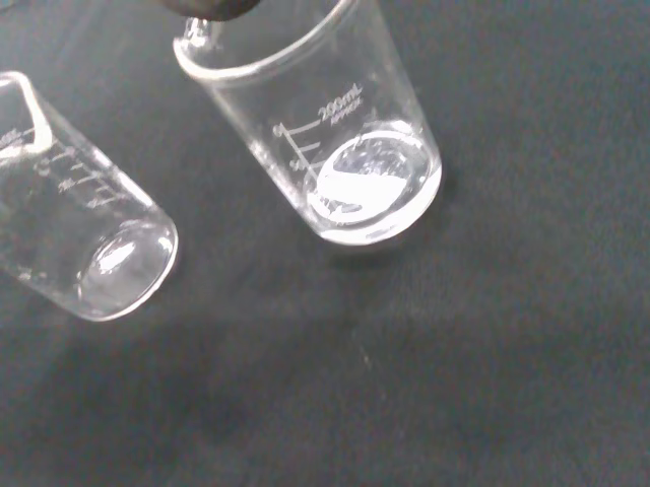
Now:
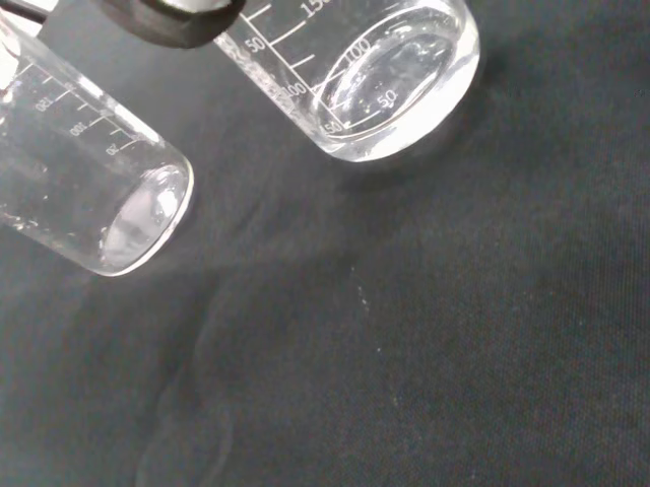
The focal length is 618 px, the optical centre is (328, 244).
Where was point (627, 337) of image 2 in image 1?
[564, 394]
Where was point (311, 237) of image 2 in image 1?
[309, 303]
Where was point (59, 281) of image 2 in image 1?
[22, 320]
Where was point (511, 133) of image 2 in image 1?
[471, 240]
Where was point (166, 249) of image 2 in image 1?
[155, 299]
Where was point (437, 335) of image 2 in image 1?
[430, 387]
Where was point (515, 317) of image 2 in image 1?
[488, 377]
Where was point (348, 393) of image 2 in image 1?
[361, 430]
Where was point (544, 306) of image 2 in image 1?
[508, 371]
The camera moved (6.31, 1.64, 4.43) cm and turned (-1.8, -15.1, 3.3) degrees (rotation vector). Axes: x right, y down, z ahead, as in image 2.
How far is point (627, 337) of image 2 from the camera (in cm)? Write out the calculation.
Match in image 1: (564, 394)
Lens distortion: small
With the camera's turn undone = (564, 394) rotated by (1.8, 15.1, -3.3) degrees = (784, 374)
Shift in x = 784 − 627 = 157 px
Pixels from centre = 784 − 328 = 456 px
Depth = (focal length × move right − pixels from centre × move ahead) ÷ shift = (618 × 6.31 − 456 × 4.43) ÷ 157 = (3899.58 − 2020.08) ÷ 157 = 1879.5 ÷ 157 = 12.0 cm
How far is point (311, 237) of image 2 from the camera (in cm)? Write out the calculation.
Match in image 1: (309, 303)
Lens distortion: small
With the camera's turn undone = (309, 303) rotated by (1.8, 15.1, -3.3) degrees = (477, 281)
Shift in x = 477 − 311 = 166 px
Pixels from centre = 477 − 328 = 149 px
Depth = (focal length × move right − pixels from centre × move ahead) ÷ shift = (618 × 6.31 − 149 × 4.43) ÷ 166 = (3899.58 − 660.07) ÷ 166 = 3239.51 ÷ 166 = 19.5 cm
